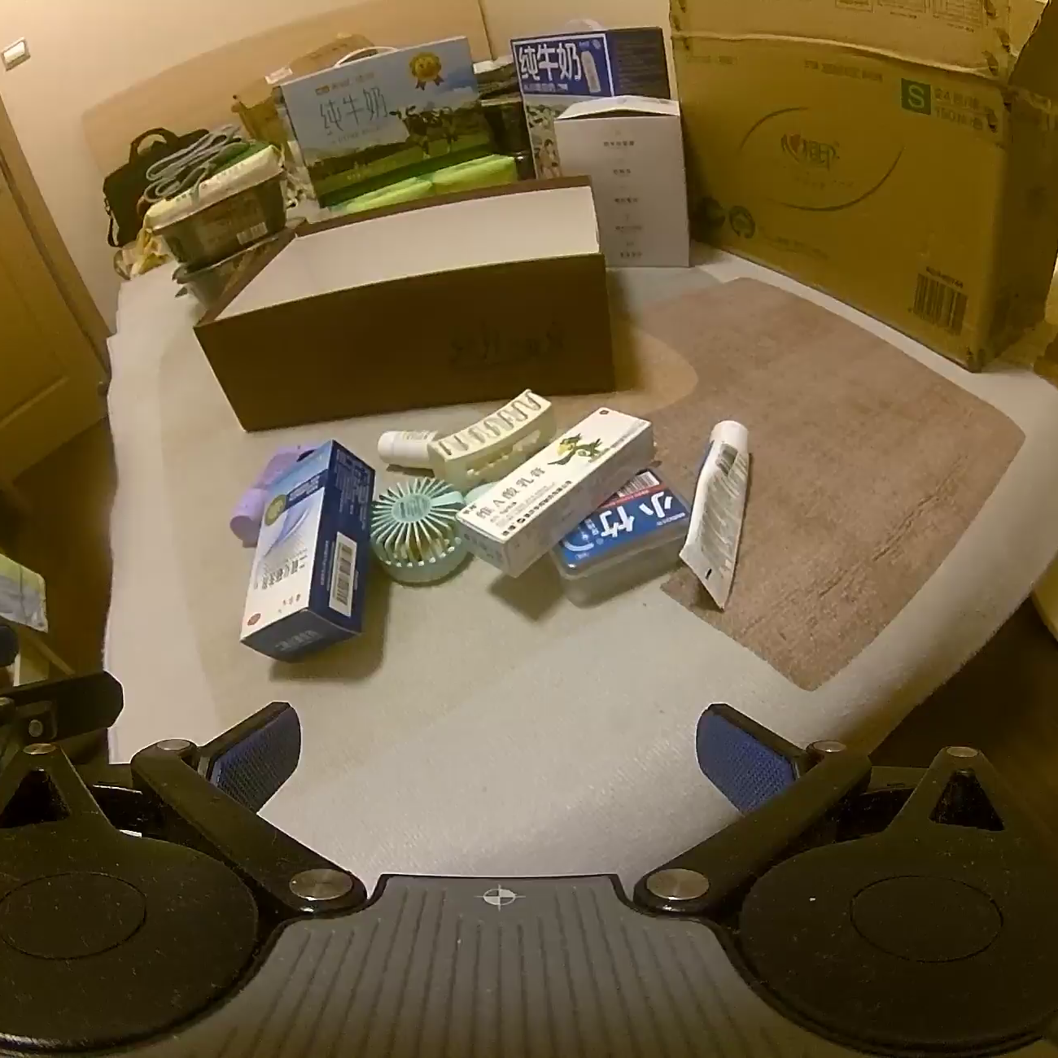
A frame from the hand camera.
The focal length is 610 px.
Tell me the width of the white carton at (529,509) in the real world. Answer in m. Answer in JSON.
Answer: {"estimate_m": 0.046}
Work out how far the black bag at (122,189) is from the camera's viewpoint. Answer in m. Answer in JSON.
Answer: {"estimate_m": 1.241}
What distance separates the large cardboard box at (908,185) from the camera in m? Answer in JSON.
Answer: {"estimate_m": 0.361}
